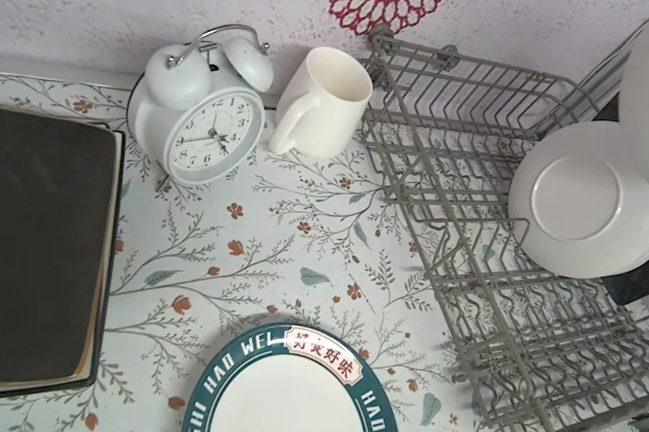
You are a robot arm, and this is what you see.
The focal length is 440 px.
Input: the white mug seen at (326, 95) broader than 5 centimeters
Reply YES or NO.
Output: YES
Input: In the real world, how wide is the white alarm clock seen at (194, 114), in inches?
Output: roughly 4.5 inches
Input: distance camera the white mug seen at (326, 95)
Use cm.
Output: 43.7 centimeters, roughly.
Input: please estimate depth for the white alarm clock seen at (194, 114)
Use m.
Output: That's 0.338 meters.
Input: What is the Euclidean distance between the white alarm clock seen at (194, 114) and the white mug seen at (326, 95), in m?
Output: approx 0.147 meters
